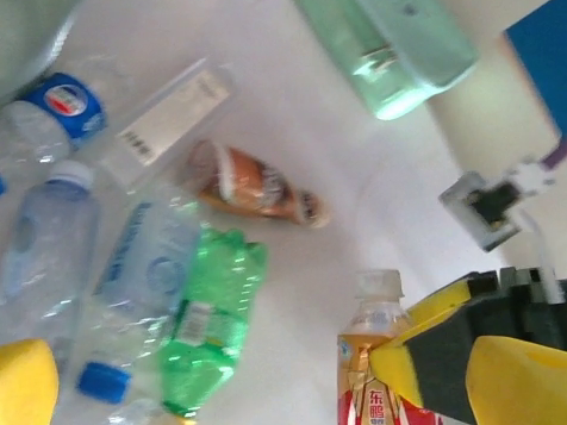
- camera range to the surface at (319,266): 0.505 meters
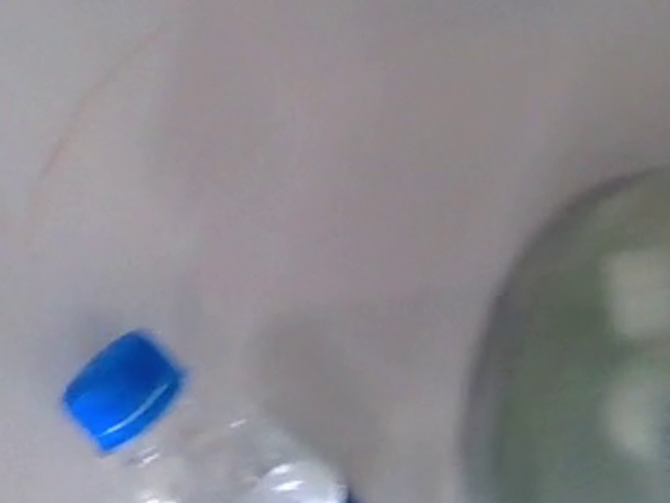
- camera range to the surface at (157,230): 0.266 meters
